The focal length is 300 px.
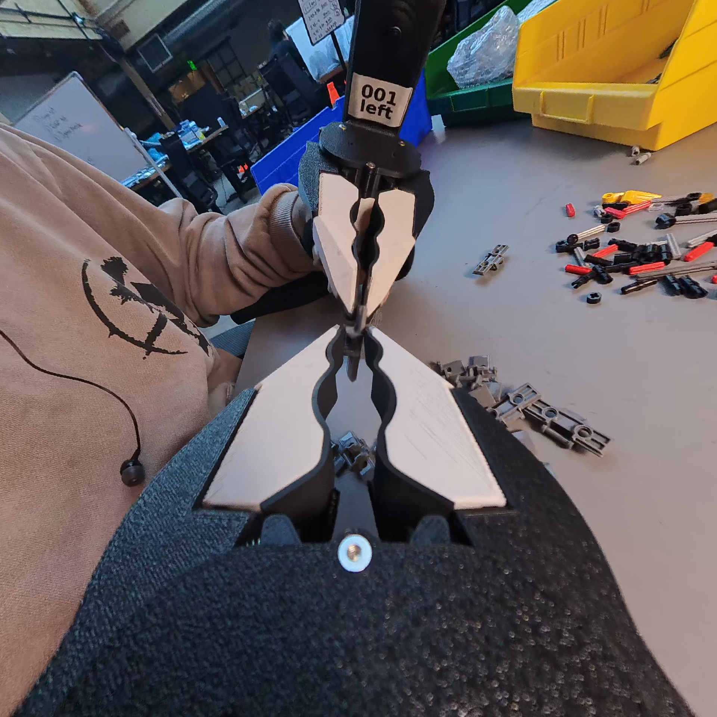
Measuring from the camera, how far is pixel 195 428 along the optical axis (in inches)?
9.15

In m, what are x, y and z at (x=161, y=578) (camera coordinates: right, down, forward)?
(-0.034, 0.038, 0.052)

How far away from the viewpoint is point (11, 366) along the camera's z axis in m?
0.175

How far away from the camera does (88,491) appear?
183mm

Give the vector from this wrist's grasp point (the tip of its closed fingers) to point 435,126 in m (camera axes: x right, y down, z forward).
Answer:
(0.147, -0.427, 0.421)

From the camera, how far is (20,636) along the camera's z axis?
146mm

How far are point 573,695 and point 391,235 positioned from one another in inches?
7.24

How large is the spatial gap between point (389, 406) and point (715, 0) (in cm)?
33.9

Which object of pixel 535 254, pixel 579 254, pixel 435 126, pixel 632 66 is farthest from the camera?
pixel 435 126

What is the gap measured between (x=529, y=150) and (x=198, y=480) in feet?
1.538

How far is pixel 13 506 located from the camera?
0.155m

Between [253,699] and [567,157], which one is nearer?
[253,699]

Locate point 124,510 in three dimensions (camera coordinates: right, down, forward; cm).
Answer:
(-14.9, 9.7, 19.1)

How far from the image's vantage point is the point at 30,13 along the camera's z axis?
4130 mm

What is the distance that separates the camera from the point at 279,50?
246.7cm

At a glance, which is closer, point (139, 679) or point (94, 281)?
point (139, 679)

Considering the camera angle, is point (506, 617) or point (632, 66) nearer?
point (506, 617)

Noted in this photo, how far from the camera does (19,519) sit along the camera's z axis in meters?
0.155

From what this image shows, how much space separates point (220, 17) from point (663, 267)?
24.968ft

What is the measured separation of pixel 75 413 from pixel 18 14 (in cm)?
751.1

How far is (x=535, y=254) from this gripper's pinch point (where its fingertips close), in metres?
0.185

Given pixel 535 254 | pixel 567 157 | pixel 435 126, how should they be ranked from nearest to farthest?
pixel 535 254
pixel 567 157
pixel 435 126

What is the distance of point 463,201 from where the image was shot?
1.143 feet

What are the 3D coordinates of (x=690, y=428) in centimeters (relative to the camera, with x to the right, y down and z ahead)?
(14.8, 3.1, 13.4)

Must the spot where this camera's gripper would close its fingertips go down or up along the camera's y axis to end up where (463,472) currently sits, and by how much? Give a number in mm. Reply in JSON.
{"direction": "down", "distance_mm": 41}

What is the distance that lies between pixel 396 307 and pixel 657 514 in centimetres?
20.9

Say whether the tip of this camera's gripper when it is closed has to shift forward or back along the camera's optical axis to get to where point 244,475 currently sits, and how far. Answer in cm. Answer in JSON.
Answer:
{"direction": "back", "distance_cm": 8.4}
